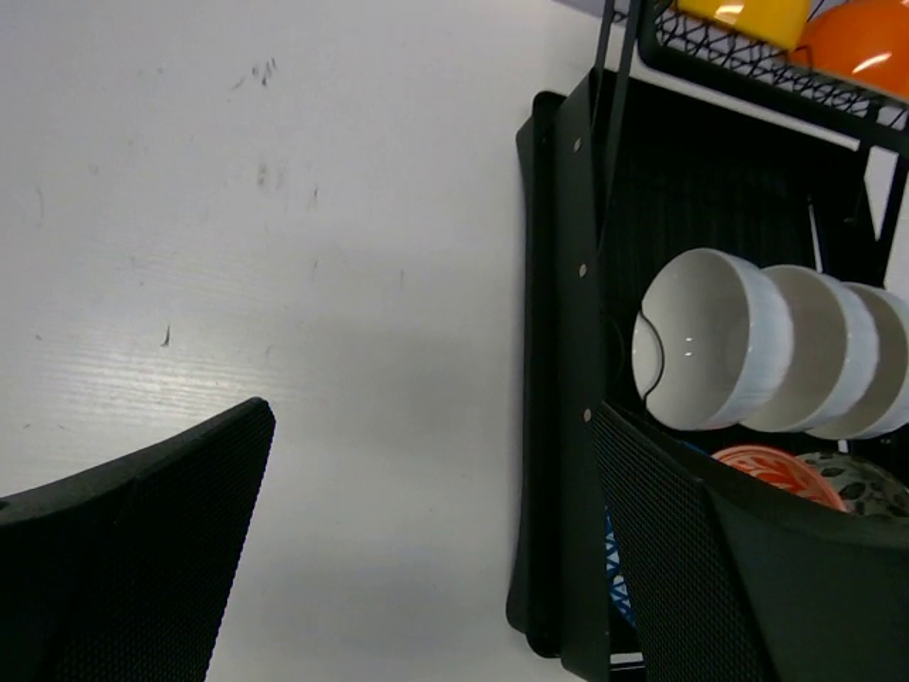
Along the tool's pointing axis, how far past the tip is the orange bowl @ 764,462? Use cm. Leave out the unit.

9.4

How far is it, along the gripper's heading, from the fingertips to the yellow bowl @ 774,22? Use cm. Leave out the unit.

30.1

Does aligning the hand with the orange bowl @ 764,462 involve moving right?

Yep

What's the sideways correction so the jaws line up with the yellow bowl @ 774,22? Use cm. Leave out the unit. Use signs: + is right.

20.6

